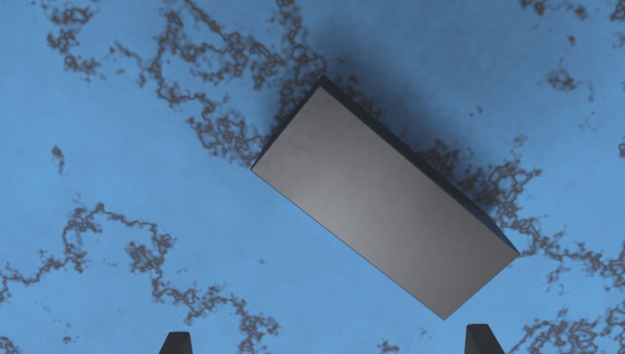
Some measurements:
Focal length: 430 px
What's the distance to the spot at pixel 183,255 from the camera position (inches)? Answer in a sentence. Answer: The distance from the camera to the spot at pixel 183,255 is 8.0 inches.
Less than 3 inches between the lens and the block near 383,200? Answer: No
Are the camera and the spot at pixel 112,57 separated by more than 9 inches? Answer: No
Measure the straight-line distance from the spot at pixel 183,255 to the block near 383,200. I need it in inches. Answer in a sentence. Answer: In the real scene, the spot at pixel 183,255 and the block near 383,200 are separated by 4.1 inches, point to point.
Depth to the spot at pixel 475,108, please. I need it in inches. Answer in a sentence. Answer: The spot at pixel 475,108 is at a depth of 6.9 inches.
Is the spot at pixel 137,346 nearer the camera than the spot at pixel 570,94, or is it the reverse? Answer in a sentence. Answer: Comparing how far the spot at pixel 137,346 and the spot at pixel 570,94 are from the camera, the nearer is the spot at pixel 570,94.
